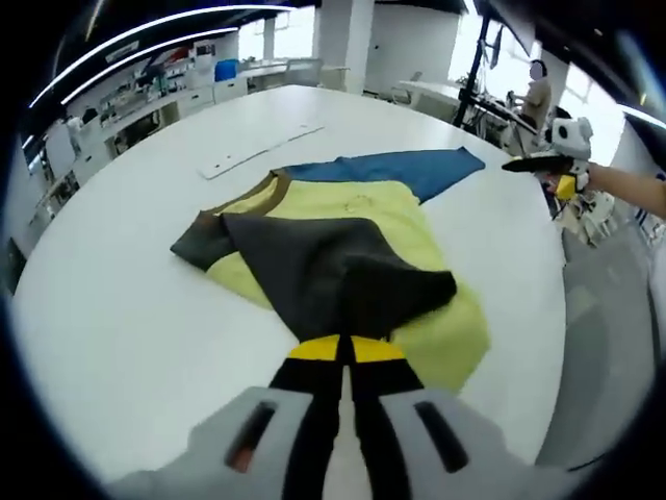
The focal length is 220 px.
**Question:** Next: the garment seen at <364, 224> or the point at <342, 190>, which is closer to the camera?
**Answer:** The garment seen at <364, 224> sits closer.

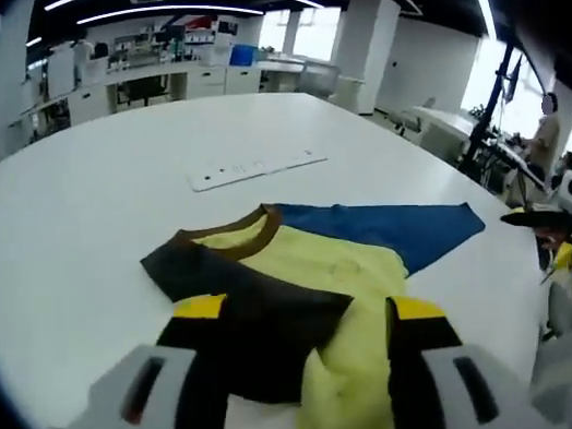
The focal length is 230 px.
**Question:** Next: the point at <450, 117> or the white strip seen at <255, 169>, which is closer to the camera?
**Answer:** The white strip seen at <255, 169> sits closer.

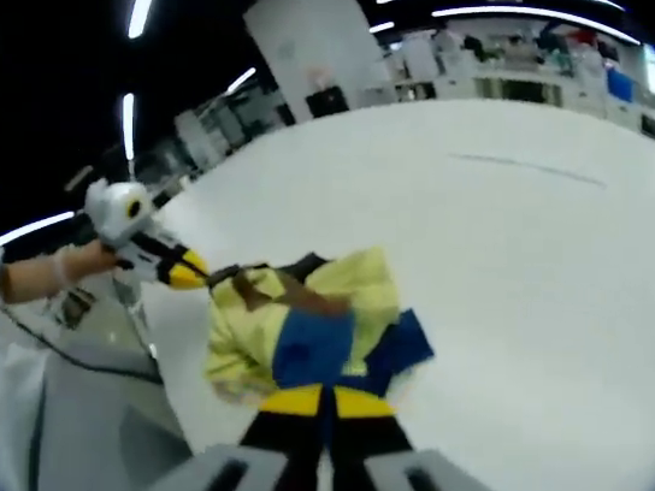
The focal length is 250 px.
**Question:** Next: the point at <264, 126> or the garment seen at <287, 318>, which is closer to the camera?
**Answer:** The garment seen at <287, 318> sits closer.

